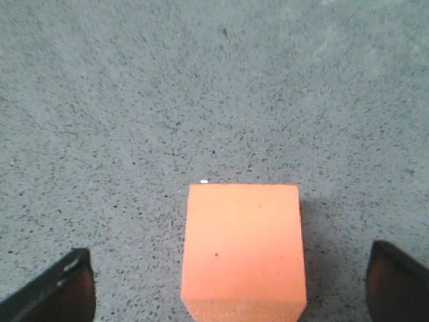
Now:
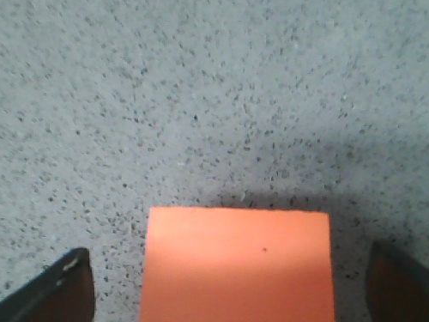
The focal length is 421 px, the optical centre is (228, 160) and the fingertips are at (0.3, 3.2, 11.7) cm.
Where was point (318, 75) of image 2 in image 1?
[297, 122]
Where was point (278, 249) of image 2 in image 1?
[267, 205]
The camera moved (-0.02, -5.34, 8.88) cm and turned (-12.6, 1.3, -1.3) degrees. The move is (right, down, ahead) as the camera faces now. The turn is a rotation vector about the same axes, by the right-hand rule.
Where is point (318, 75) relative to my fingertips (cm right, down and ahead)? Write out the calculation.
In image 1: (297, 122)
Lens distortion: small
Without the rotation = (297, 122) rotated by (12.6, -1.3, 1.3) degrees = (292, 27)
Shift in y = 27 − 75 = -48 px
Pixels from centre = 27 − 160 = -133 px
Depth = (focal length × move down − pixels from centre × move ahead) ÷ shift = (421 × (-5.34) − (-133) × 8.88) ÷ (-48) = (-2248.14 − (-1181.04)) ÷ (-48) = -1067.1 ÷ (-48) = 22.2 cm
Right of the camera = (x − centre x) × depth ÷ focal length = (318 − 228) × 22.2 ÷ 421 = 4.7 cm
Down from the camera = (y − centre y) × depth ÷ focal length = (75 − 160) × 22.2 ÷ 421 = -4.5 cm
From the fingertips = (right, down, depth) − fingertips = (4.7, -4.5, 22.2) − (0.3, 3.2, 11.7) = (4.4, -7.7, 10.5) cm
Between the fingers? no
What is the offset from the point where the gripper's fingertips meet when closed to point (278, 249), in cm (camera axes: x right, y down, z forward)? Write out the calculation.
In image 1: (267, 205)
Lens distortion: small
Without the rotation = (267, 205) rotated by (12.6, -1.3, 1.3) degrees = (257, 113)
Shift in y = 113 − 249 = -136 px
Pixels from centre = 113 − 160 = -47 px
Depth = (focal length × move down − pixels from centre × move ahead) ÷ shift = (421 × (-5.34) − (-47) × 8.88) ÷ (-136) = (-2248.14 − (-417.36)) ÷ (-136) = -1830.78 ÷ (-136) = 13.5 cm
Right of the camera = (x − centre x) × depth ÷ focal length = (278 − 228) × 13.5 ÷ 421 = 1.6 cm
Down from the camera = (y − centre y) × depth ÷ focal length = (249 − 160) × 13.5 ÷ 421 = 2.9 cm
From the fingertips = (right, down, depth) − fingertips = (1.6, 2.9, 13.5) − (0.3, 3.2, 11.7) = (1.3, -0.3, 1.8) cm
Between the fingers? no
